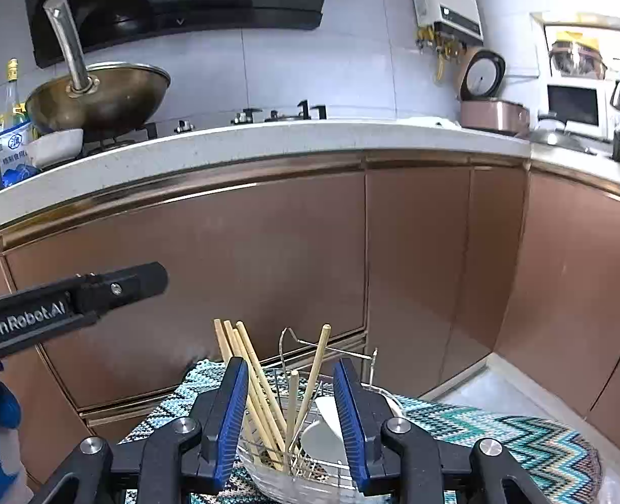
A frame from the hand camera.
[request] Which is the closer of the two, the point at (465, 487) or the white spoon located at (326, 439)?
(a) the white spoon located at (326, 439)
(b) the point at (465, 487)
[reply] (b) the point at (465, 487)
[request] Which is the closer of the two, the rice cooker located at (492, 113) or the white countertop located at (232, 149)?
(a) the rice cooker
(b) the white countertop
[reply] (b) the white countertop
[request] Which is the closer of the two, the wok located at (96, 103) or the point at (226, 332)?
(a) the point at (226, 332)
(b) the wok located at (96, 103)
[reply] (a) the point at (226, 332)
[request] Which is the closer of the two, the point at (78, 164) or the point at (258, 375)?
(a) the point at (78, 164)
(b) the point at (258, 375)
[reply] (b) the point at (258, 375)
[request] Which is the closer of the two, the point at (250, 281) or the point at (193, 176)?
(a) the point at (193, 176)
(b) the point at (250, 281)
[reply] (a) the point at (193, 176)
